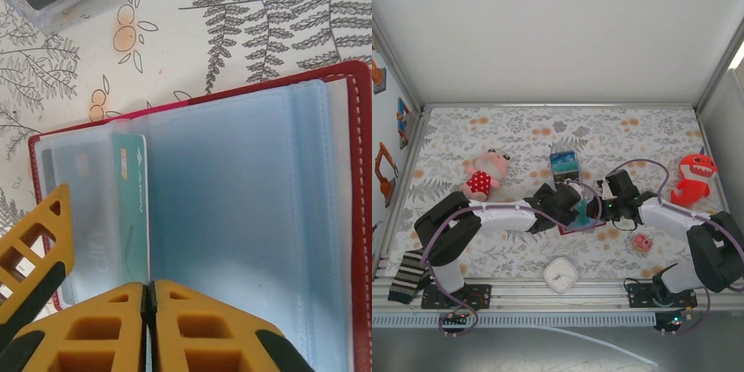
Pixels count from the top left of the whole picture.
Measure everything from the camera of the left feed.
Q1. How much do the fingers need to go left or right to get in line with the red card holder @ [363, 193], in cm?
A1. Maybe 6.4 cm to the right.

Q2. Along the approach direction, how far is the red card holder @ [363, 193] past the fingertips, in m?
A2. Close to 0.011 m.

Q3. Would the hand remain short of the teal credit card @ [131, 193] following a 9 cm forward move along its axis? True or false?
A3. false

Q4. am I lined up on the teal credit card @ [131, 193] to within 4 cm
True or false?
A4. true

